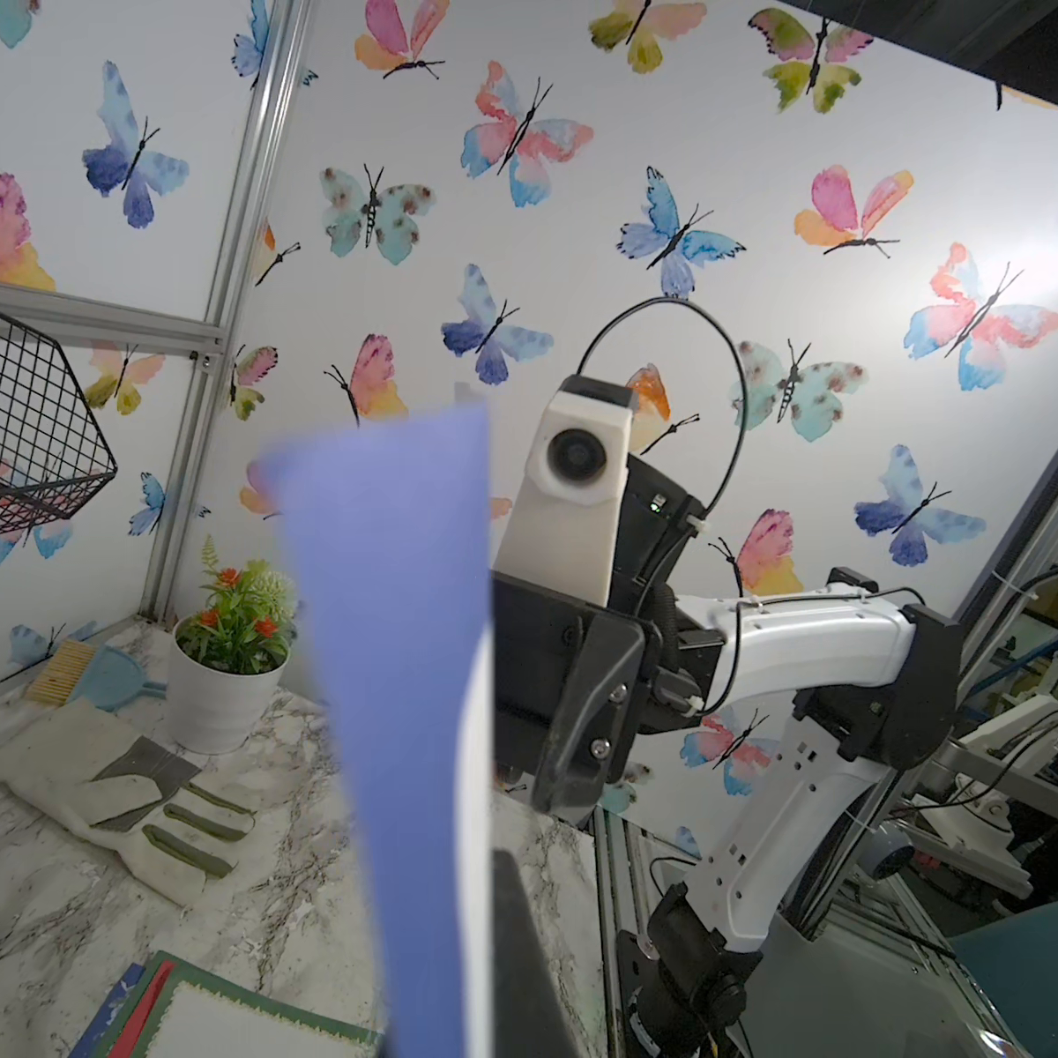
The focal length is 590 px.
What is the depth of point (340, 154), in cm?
74.0
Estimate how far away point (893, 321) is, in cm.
69.0
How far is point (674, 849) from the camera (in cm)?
87.7
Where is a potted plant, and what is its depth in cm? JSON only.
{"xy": [235, 637], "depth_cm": 65.6}
